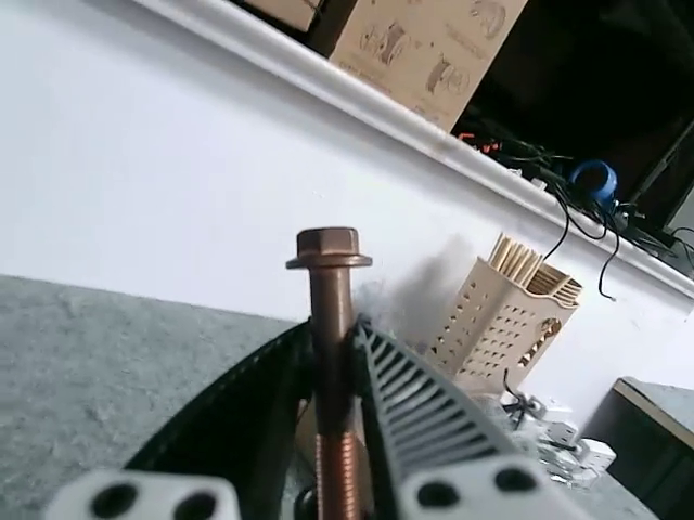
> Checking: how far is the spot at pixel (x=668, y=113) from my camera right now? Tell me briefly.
Seen from the camera, the spot at pixel (x=668, y=113) lies at a depth of 113 cm.
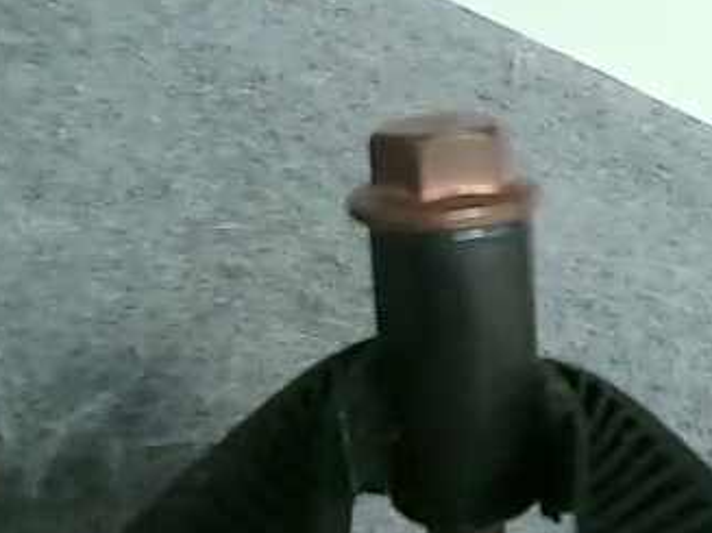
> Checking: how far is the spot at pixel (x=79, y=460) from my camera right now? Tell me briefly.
Seen from the camera, the spot at pixel (x=79, y=460) lies at a depth of 23 cm.
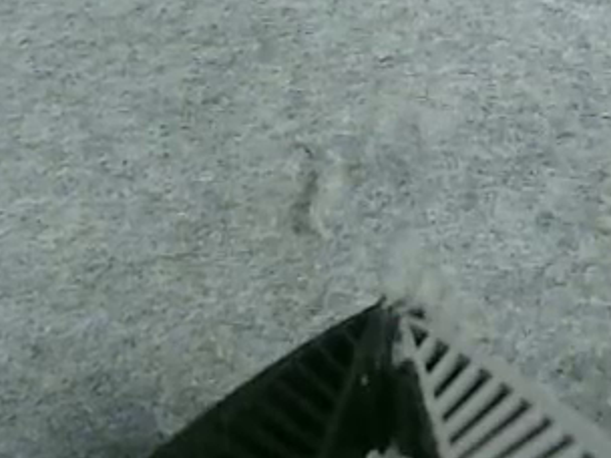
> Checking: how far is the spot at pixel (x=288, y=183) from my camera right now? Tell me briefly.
Seen from the camera, the spot at pixel (x=288, y=183) lies at a depth of 30 cm.
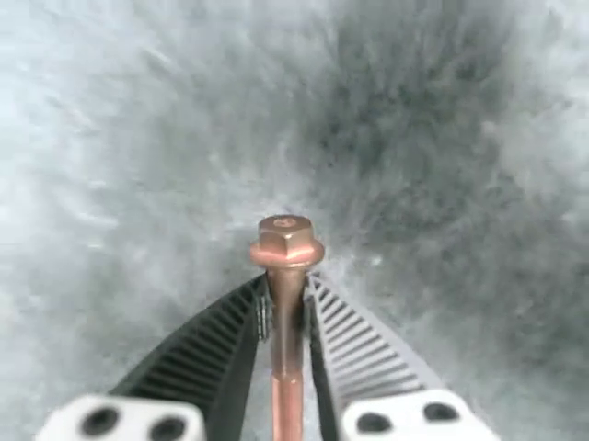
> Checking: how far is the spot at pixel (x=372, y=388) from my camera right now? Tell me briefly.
Seen from the camera, the spot at pixel (x=372, y=388) lies at a depth of 8 cm.
